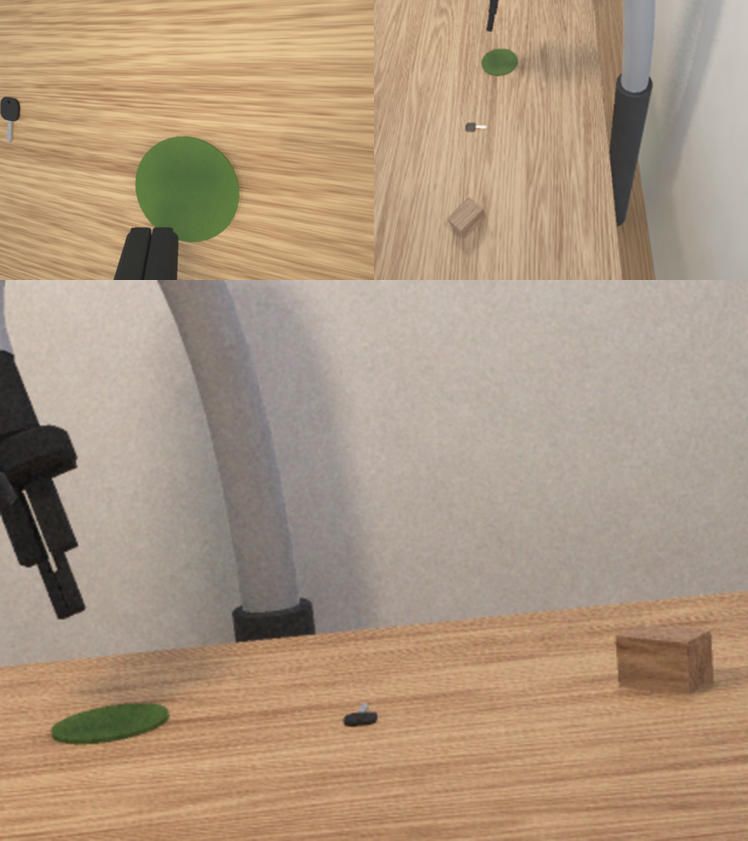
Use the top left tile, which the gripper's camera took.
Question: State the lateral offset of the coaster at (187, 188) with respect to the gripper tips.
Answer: 0.6 in to the right

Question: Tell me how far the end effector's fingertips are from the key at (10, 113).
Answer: about 9.7 in

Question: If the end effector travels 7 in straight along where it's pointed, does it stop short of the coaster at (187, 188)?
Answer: nope

